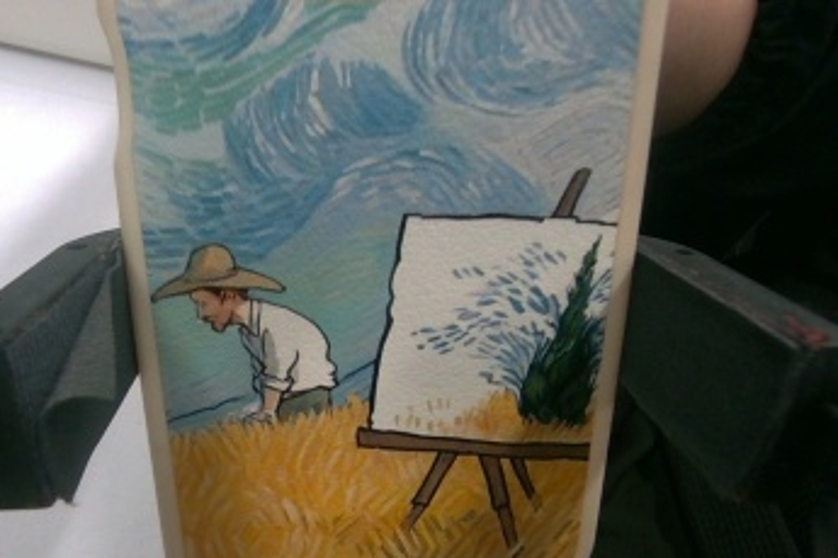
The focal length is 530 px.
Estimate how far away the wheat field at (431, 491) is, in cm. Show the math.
Real size ≈ 6.7 cm
Edges: (178, 491), (581, 491)
Size in pixels = 581 − 178 = 403 px
Depth = focal length × real size ÷ size in pixels = 530 × 6.7 ÷ 403 = 8.8 cm
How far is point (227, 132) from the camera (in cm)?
7.5
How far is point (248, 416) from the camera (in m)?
0.083
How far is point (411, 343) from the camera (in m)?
0.082
